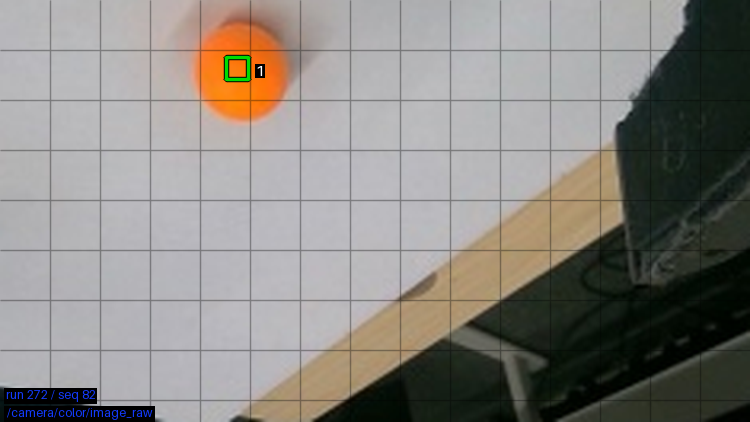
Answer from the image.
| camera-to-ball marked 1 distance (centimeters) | 28.4 |
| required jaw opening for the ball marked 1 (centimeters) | 4.0 |
